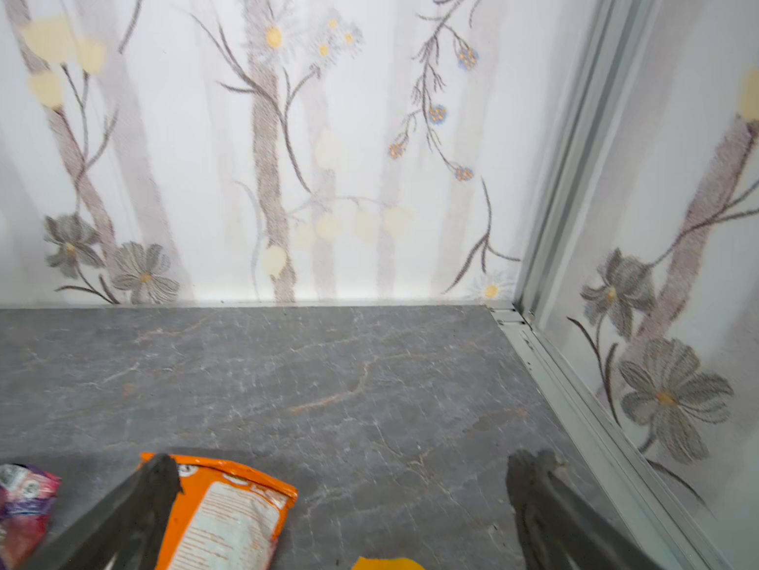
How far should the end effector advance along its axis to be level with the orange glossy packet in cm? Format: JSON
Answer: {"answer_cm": 8.4}
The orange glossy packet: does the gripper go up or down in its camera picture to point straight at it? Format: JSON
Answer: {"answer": "down"}
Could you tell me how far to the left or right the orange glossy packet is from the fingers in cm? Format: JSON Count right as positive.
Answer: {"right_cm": -7.3}
